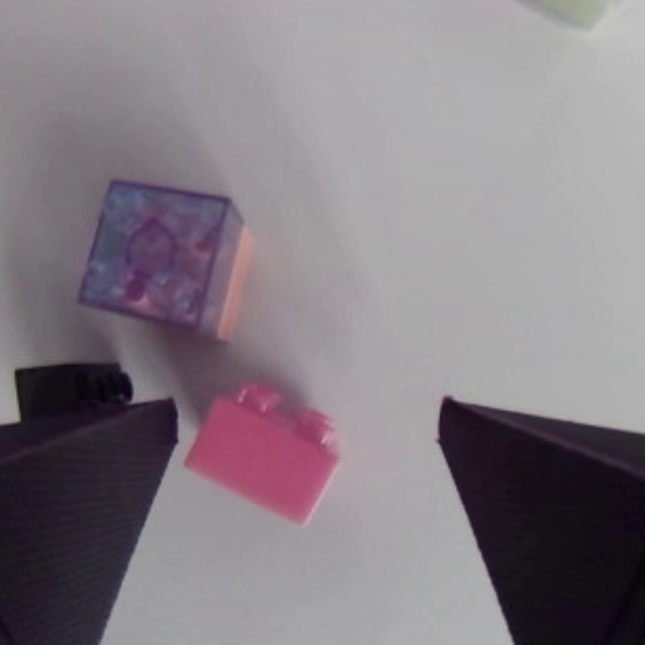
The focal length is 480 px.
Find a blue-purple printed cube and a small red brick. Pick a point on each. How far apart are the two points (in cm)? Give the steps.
Blue-purple printed cube: at (162, 252), depth ~ 10.3 cm
Small red brick: at (264, 455), depth ~ 10.3 cm
Gap in the image plane ~ 5.1 cm
Depth gap = 10.3 - 10.3 = 0.0 cm
Total distance = sqrt(gap in the image plane**2 + depth gap**2) = sqrt(5.1**2 + 0.0**2) = 5.1 cm
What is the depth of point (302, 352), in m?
0.137
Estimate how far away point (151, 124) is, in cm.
14.9
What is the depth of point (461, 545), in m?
0.127
